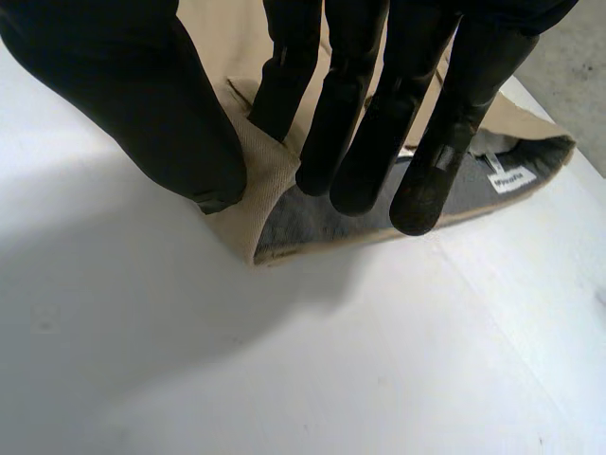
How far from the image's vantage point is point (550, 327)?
0.23 m

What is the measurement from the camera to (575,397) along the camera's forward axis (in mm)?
209

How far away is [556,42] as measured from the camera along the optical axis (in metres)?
0.58

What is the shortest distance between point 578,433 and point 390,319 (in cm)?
12.8

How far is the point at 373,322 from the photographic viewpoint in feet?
0.52

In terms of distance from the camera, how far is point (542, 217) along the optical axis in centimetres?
32.7

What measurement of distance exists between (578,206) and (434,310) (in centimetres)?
33.4

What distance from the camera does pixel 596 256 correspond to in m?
0.35

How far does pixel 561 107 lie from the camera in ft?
1.96

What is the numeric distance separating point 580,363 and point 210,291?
237 millimetres

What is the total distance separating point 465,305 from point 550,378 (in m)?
0.07

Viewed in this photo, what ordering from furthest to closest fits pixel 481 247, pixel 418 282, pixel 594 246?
pixel 594 246 → pixel 481 247 → pixel 418 282

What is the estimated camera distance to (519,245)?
27.1 cm

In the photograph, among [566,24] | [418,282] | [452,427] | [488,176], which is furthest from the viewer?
[566,24]

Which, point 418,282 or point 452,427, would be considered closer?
point 452,427

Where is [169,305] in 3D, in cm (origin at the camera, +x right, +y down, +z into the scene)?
(-4.6, 2.8, 13.0)

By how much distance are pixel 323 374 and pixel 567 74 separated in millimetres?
671

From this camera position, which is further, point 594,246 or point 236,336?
point 594,246

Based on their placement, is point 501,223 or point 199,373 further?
point 501,223

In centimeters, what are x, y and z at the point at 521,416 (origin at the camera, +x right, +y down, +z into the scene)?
(10.7, 9.3, 17.8)

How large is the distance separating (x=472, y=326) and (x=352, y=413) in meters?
0.09

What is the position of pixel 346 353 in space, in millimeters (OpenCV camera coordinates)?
(18, 51, 146)

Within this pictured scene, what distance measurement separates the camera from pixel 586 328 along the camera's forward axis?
0.26 meters
